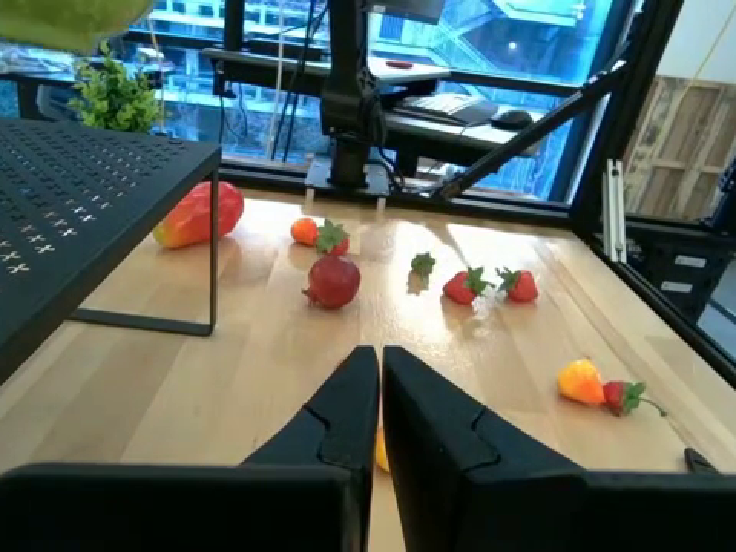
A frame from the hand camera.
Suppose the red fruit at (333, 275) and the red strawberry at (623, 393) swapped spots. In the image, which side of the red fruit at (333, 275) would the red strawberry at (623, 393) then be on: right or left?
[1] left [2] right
1

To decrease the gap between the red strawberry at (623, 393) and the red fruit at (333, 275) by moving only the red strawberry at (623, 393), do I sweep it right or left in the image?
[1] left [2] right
1

